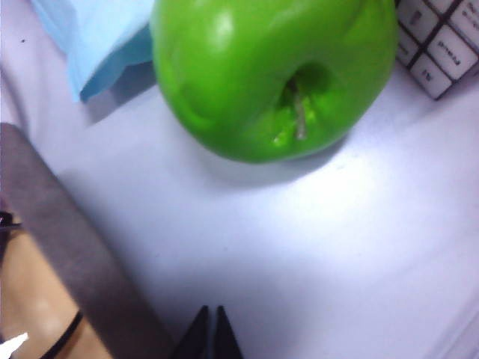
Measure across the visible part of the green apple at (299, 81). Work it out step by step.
Real size ≈ 7.1 cm
Edges: (158, 81), (386, 81)
Apparent size = 386 - 158 = 228 px
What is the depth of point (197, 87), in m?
0.091
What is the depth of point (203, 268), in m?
0.147
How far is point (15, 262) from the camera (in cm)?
14.8
